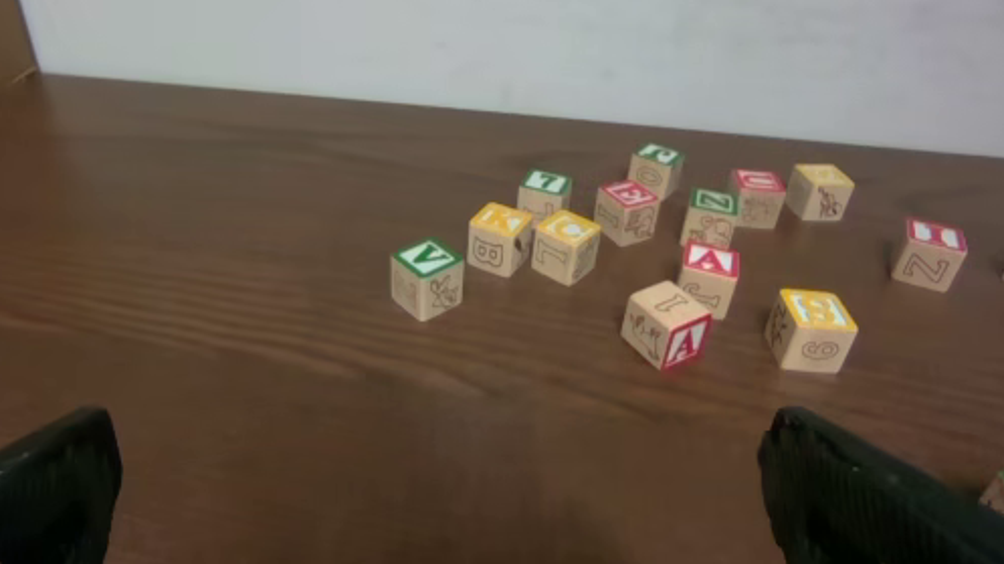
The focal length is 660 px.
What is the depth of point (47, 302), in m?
0.372
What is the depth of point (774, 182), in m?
0.448
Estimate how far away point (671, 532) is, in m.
0.260
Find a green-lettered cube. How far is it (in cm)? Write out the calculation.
Pixel: (710, 223)
Edge pixels: (687, 215), (736, 225)
Apparent size = sqrt((736 - 687)**2 + (225 - 215)**2) = 50 px
Physical size ~ 3.0 cm
Depth = focal length * physical size / apparent size = 660 * 3.0 / 50 = 39.6 cm
